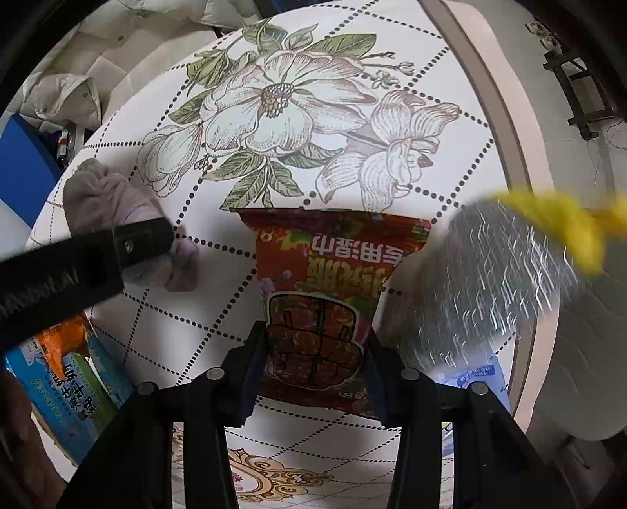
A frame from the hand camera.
pixel (223, 265) range from camera (millimetres) = 127
pixel (342, 91) range from camera (millimetres) = 98
pixel (268, 451) range from camera (millimetres) = 168
pixel (292, 73) range from camera (millimetres) = 97
pixel (133, 220) range from camera (millimetres) = 98
pixel (381, 251) range from camera (millimetres) = 82
pixel (472, 140) distance to camera (millimetres) = 97
